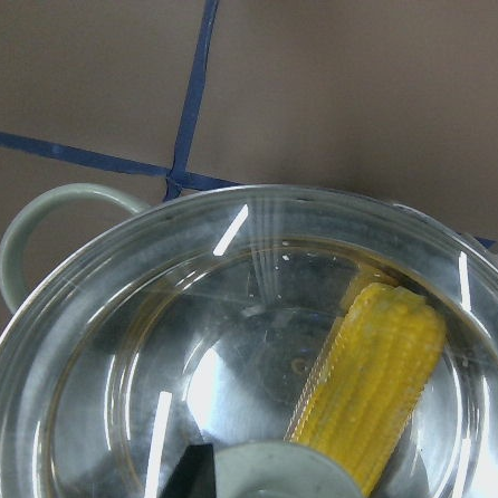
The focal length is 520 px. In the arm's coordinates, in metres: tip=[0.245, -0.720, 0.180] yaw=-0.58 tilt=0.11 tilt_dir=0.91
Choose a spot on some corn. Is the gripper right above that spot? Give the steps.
Corn: pixel (366, 382)
Going straight down, the gripper lands at: (345, 387)
Offset right in the picture ≈ 0.011 m
Offset up in the picture ≈ 0.004 m
Picture right, in the arm's axes = (cos(yaw), sin(yaw)) = (cos(-0.58), sin(-0.58)) = (0.836, -0.548)
Picture up, in the arm's axes = (-sin(yaw), cos(yaw)) = (0.548, 0.836)
Move = offset right · picture right + offset up · picture up = 0.011 · (0.836, -0.548) + 0.004 · (0.548, 0.836) = (0.011, -0.003) m
Goal = tip + move = (0.245, -0.720) + (0.011, -0.003) = (0.256, -0.723) m
Distance to move = √(0.011² + (-0.003)²) = 0.011 m
Lined up (within 0.02 m)? 0.011 < 0.02, so yes
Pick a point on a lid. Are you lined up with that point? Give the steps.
Lid: pixel (175, 335)
Going straight down, the gripper lands at: (345, 387)
Offset right in the picture ≈ -0.092 m
Offset up in the picture ≈ 0.024 m
Picture right, in the arm's axes = (cos(yaw), sin(yaw)) = (cos(-0.58), sin(-0.58)) = (0.836, -0.548)
Picture up, in the arm's axes = (-sin(yaw), cos(yaw)) = (0.548, 0.836)
Move = offset right · picture right + offset up · picture up = -0.092 · (0.836, -0.548) + 0.024 · (0.548, 0.836) = (-0.064, 0.070) m
Goal = tip + move = (0.245, -0.720) + (-0.064, 0.070) = (0.181, -0.650) m
Distance to move = √((-0.064)² + 0.070²) = 0.095 m
Lined up (within 0.02 m)? 0.095 ≥ 0.02, so no
